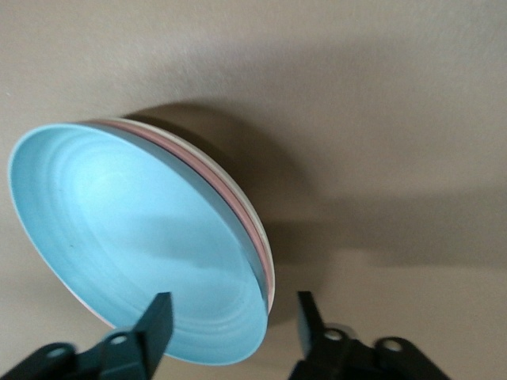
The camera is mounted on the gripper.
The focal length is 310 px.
The displacement from the fingertips to the blue plate at column 127, row 225 in the end-effector frame is 7.9 centimetres to the left, 2.9 centimetres up and 5.7 centimetres forward.
